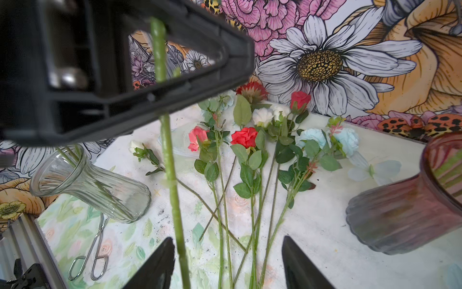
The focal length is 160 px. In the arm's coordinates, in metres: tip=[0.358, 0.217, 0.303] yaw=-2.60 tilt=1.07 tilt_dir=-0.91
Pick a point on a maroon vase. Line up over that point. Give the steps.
Maroon vase: at (400, 212)
Going straight down, the gripper lands at: (257, 261)
Gap right in the picture ~ 0.203 m
Gap up in the picture ~ 0.049 m
Picture right, in the arm's axes = (cos(yaw), sin(yaw)) = (cos(-2.60), sin(-2.60)) = (-0.857, -0.516)
Picture up, in the arm's axes = (-sin(yaw), cos(yaw)) = (0.516, -0.857)
Move = gap right * picture right + gap up * picture up = 0.203 * (-0.857, -0.516) + 0.049 * (0.516, -0.857) = (-0.149, -0.147) m
New position = tip + move = (0.358, 0.217) + (-0.149, -0.147) = (0.209, 0.070) m
Length of the move = sqrt((-0.149)**2 + (-0.147)**2) = 0.209 m
Lined up already (within 0.02 m)? 0.209 >= 0.02, so no
